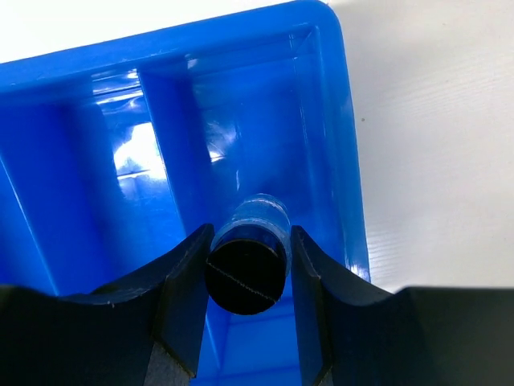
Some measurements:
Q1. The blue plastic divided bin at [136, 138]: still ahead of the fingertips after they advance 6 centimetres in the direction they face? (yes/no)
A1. yes

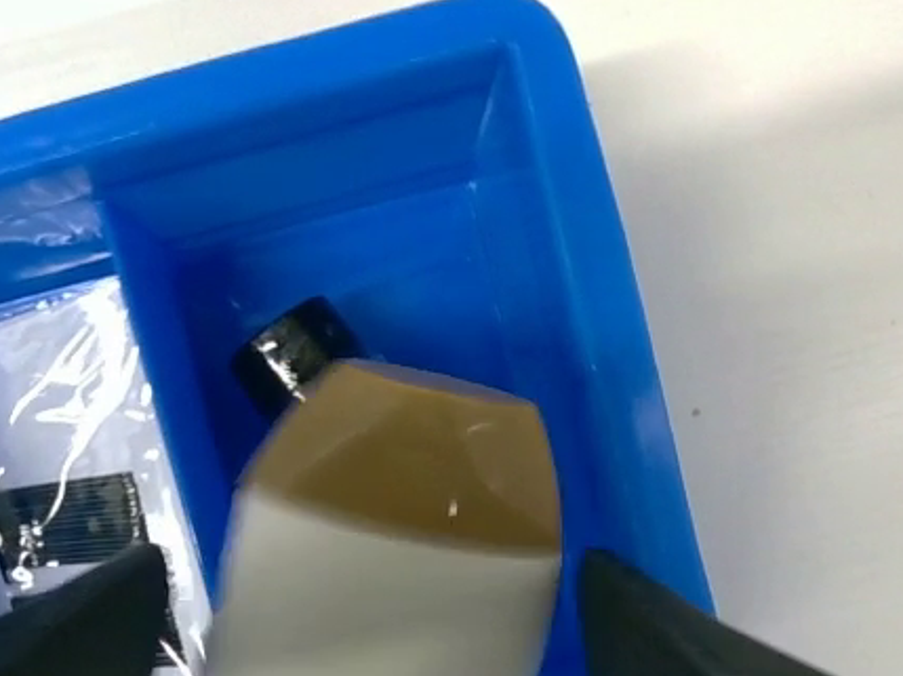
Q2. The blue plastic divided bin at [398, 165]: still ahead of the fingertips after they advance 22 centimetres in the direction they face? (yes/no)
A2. no

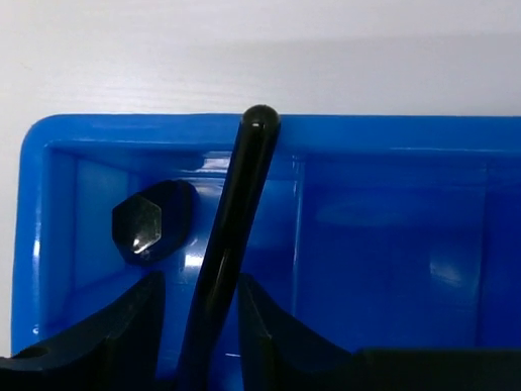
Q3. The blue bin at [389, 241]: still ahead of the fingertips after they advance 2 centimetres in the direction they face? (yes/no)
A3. yes

